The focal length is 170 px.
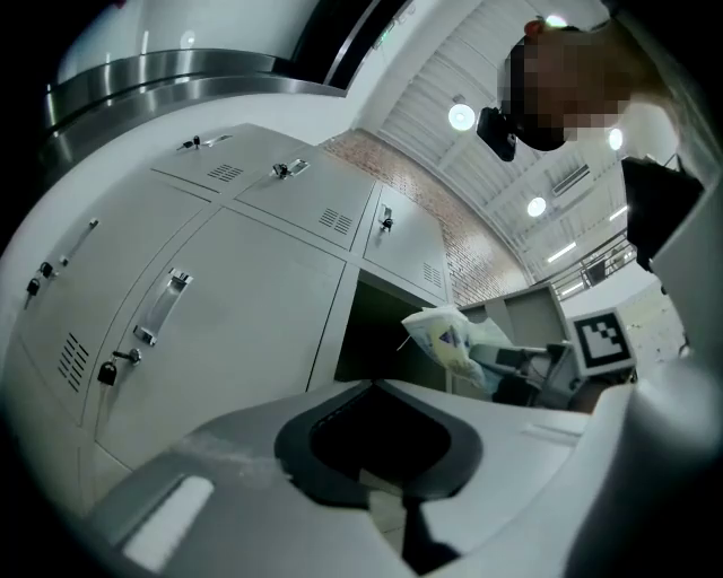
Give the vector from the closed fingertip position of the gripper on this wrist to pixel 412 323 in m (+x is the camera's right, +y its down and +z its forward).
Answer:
(0.058, -0.009, 0.111)

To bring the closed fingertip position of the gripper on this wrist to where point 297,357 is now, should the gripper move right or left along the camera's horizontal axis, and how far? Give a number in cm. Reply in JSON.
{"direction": "left", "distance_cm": 9.5}

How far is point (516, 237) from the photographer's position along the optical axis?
11.536ft

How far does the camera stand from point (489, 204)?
10.501ft

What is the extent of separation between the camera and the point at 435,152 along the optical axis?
9.060 ft

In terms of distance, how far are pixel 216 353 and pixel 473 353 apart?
1.056ft

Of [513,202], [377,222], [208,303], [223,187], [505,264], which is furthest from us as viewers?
[513,202]

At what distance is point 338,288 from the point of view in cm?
28.8

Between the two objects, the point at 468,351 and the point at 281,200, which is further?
the point at 281,200

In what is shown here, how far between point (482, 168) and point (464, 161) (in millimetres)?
443

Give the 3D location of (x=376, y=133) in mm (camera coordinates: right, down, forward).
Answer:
(254, -3067, 2628)

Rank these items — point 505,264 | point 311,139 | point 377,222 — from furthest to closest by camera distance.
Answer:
point 505,264 > point 311,139 > point 377,222

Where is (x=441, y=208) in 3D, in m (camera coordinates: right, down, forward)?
(1.025, -1.094, 2.020)

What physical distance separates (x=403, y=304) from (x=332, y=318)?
190mm

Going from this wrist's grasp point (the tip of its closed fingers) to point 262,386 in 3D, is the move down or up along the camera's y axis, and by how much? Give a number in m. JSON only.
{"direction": "down", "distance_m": 0.063}

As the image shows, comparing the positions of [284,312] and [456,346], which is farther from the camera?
[284,312]

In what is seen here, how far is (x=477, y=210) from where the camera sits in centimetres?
332.4

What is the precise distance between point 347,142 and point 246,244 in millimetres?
2301

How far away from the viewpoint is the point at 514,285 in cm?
230.9

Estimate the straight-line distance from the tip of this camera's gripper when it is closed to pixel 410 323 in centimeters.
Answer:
12.5

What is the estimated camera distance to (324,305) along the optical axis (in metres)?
0.262

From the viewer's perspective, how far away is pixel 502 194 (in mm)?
2962

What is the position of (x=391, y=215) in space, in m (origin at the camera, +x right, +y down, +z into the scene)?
(0.084, -0.230, 0.489)

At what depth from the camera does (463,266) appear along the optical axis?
1506 millimetres

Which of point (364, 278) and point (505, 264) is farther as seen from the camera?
point (505, 264)

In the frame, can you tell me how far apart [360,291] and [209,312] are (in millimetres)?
271

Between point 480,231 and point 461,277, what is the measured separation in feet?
6.147
